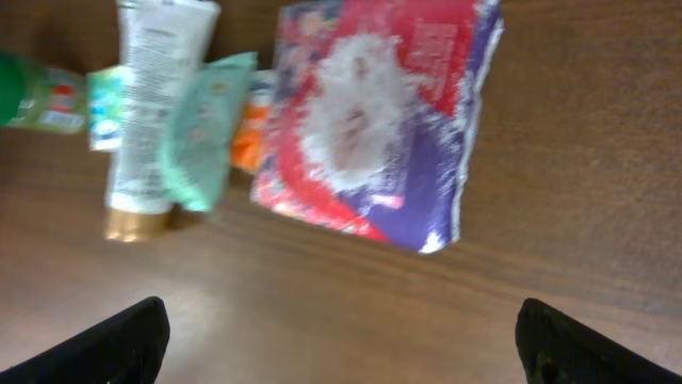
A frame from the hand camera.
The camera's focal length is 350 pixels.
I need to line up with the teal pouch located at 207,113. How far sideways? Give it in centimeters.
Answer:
Left by 9.5 centimetres
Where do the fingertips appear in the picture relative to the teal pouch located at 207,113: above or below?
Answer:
Below
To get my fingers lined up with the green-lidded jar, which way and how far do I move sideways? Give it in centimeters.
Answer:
Left by 27.9 centimetres
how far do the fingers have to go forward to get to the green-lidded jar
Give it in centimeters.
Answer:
About 25.6 centimetres
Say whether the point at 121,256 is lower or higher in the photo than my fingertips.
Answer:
Higher
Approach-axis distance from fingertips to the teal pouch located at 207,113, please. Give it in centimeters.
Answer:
About 17.7 centimetres
